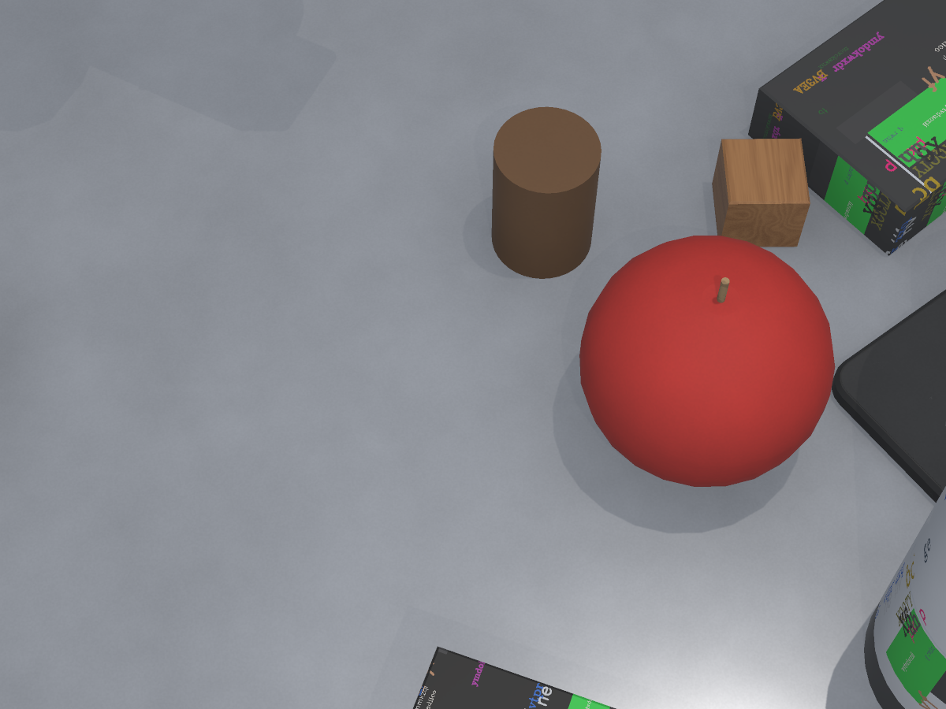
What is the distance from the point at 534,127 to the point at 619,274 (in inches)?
2.68

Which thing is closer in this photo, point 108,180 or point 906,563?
point 906,563

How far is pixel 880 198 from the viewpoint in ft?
1.89

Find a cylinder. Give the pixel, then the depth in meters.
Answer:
(544, 191), 0.543 meters

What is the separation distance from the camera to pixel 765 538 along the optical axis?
537 millimetres

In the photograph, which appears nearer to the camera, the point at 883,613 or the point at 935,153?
the point at 883,613

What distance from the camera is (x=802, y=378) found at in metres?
0.50

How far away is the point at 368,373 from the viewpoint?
1.864 feet

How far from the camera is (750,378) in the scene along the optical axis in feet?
1.60

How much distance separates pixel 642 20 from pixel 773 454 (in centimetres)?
21.8

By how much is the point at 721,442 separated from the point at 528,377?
0.09 meters

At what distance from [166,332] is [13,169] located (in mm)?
95

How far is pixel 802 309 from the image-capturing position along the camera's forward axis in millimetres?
502

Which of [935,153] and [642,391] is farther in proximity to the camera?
[935,153]

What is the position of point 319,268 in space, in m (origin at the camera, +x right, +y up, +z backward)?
(-0.055, 0.031, -0.590)

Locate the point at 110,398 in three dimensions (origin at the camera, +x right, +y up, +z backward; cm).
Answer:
(-12.4, -1.5, -56.3)

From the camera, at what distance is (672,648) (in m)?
0.52

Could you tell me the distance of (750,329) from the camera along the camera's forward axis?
0.49 m
